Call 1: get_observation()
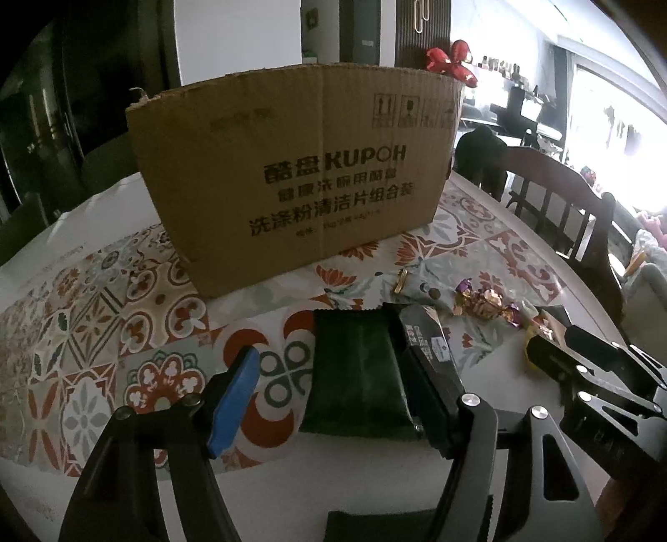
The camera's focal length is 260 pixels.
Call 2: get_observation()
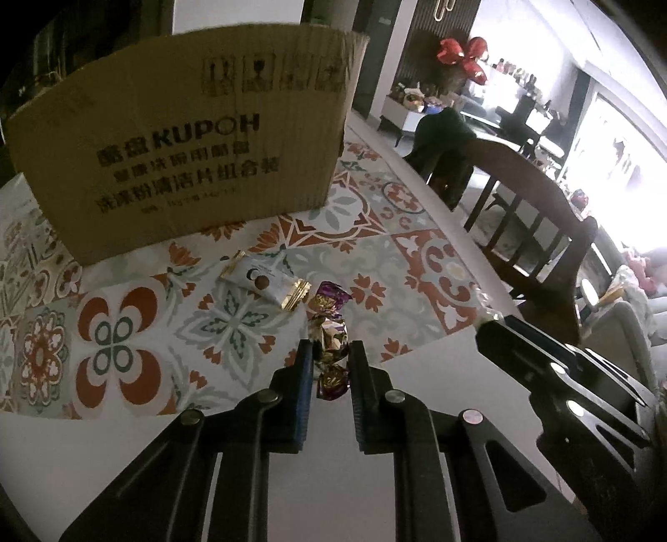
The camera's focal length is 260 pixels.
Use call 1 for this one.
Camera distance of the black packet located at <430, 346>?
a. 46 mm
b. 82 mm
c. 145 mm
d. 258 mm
c.
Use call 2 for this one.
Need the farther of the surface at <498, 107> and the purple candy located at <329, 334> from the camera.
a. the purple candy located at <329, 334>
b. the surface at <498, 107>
b.
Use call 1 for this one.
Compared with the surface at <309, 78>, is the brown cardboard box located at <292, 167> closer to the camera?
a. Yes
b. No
b.
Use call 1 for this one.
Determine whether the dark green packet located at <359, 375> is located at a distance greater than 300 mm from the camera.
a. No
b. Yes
a.
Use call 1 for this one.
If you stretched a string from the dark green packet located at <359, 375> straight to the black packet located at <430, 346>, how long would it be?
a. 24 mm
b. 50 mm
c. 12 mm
b.
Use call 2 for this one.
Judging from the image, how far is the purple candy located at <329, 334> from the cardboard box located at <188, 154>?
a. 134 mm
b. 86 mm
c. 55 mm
a.
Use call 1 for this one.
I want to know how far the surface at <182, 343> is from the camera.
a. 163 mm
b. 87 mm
a.
